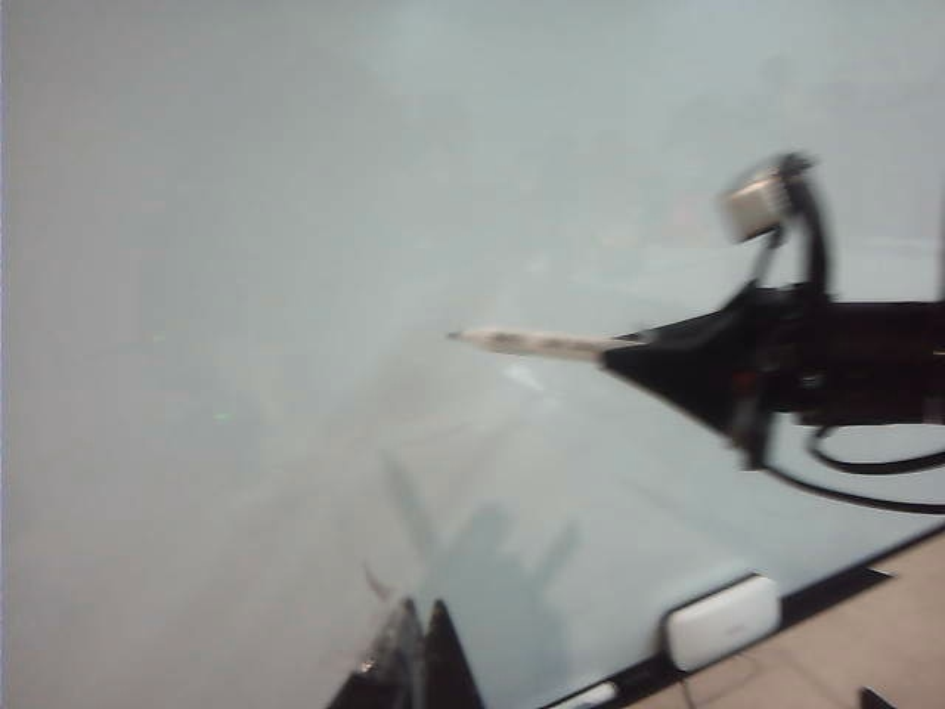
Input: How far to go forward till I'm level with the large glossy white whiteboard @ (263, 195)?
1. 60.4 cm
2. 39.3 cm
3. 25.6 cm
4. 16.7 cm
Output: 2
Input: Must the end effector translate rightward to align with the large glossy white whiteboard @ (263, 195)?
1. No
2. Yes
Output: 1
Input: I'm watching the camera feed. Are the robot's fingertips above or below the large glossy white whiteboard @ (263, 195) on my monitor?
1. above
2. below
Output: 2
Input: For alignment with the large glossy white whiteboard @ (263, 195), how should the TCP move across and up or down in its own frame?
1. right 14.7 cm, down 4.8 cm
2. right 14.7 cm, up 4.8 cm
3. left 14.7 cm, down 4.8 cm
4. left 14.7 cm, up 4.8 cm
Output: 3
